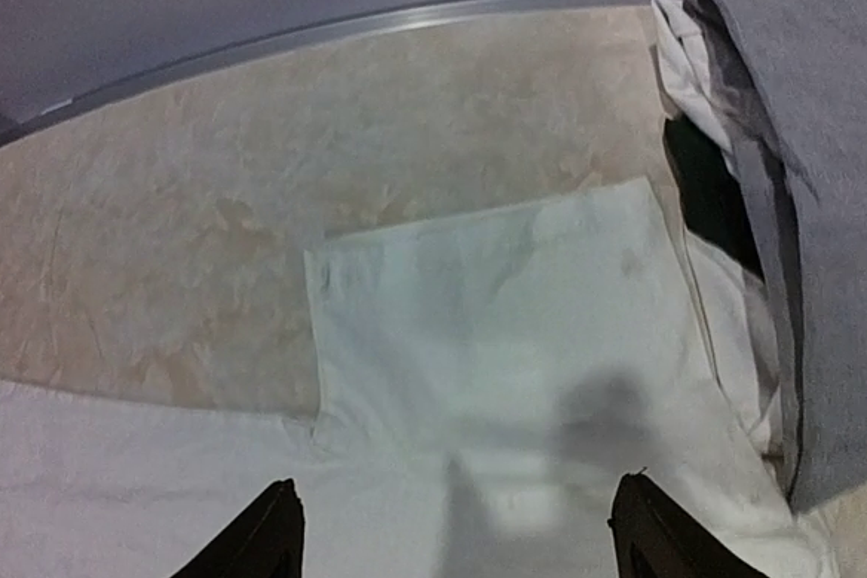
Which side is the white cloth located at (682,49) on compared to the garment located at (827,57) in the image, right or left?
Left.
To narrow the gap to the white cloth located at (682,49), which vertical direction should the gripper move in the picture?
Up.
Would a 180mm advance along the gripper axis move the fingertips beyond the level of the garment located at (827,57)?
Yes.
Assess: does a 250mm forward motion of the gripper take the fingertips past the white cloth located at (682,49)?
Yes.
